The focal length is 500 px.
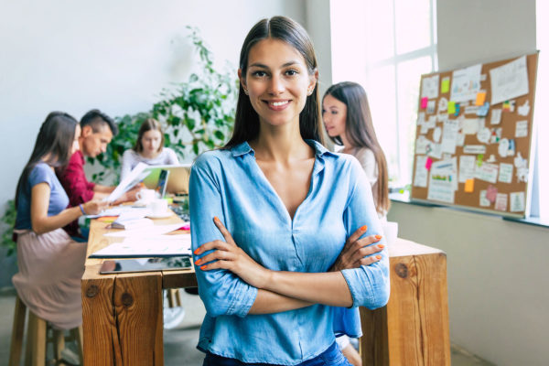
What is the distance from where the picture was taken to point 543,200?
101 inches

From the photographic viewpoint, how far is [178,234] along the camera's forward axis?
6.42 ft

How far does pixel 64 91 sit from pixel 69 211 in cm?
263

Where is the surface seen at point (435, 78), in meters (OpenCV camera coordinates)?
(1.05, -0.68, 3.29)

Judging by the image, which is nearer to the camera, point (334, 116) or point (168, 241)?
point (168, 241)

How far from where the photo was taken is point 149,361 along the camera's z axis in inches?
52.8

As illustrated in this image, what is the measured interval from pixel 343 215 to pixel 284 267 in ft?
0.65

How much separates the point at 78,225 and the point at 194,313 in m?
1.25

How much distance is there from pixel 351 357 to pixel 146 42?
3.87m

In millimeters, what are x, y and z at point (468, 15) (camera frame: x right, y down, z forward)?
(1123, -975, 2924)

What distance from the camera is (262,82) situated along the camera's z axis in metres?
1.19

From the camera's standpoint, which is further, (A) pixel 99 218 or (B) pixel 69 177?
(B) pixel 69 177

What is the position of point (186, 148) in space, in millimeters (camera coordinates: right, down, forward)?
(-904, -351, 5156)

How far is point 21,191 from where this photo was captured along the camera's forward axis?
8.46 ft

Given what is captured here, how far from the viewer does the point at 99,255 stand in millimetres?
1566

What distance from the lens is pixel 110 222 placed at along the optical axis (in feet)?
7.68

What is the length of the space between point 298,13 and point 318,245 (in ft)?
15.1

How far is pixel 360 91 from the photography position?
2516mm

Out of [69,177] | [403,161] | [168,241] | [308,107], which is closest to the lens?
[308,107]

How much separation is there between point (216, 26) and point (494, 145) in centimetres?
331

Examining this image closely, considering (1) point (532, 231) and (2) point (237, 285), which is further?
(1) point (532, 231)

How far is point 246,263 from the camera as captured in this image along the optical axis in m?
1.13

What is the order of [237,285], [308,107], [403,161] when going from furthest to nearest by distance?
[403,161]
[308,107]
[237,285]
